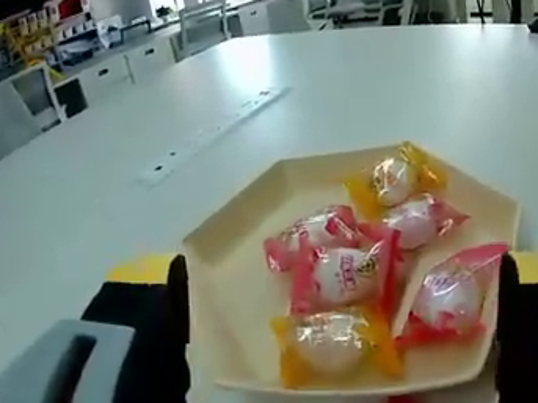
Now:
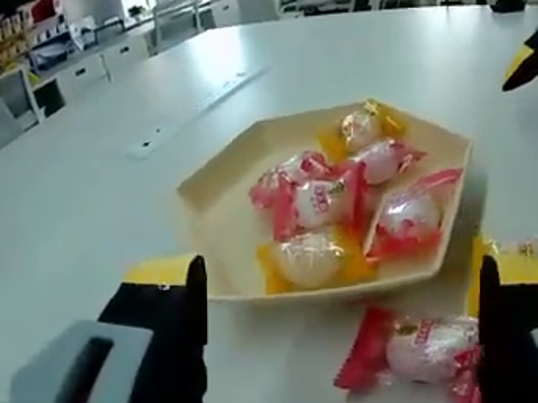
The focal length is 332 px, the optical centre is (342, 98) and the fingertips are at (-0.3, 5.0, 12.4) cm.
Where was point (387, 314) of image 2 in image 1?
out of view
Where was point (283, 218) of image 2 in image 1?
[302, 288]
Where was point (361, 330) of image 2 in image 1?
out of view
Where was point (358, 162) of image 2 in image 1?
[392, 227]
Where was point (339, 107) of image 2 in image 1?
[371, 150]
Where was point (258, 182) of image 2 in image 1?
[275, 238]
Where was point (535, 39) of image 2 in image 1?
out of view
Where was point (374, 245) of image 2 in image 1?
[405, 329]
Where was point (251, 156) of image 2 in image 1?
[270, 200]
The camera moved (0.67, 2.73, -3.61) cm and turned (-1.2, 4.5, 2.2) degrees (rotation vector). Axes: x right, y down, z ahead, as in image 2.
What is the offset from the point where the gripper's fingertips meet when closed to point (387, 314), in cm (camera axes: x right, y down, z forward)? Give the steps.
Match in image 1: out of view, so can't triangulate
Depth ≈ 14.3 cm
Right of the camera ≈ 2.3 cm
Down from the camera ≈ 11.1 cm
From the fingertips = (right, down, depth) - fingertips = (2.3, 11.1, 14.3) - (-0.3, 5.0, 12.4) = (2.6, 6.1, 1.9) cm
Would closing now pinch that exact spot? no
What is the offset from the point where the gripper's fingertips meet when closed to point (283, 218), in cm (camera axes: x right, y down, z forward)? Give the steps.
Match in image 1: (302, 288)
Lens distortion: too large to triangulate
Depth ≈ 19.6 cm
Right of the camera ≈ -3.7 cm
Down from the camera ≈ 7.5 cm
From the fingertips = (right, down, depth) - fingertips = (-3.7, 7.5, 19.6) - (-0.3, 5.0, 12.4) = (-3.4, 2.5, 7.2) cm
Would closing now pinch that exact spot? no
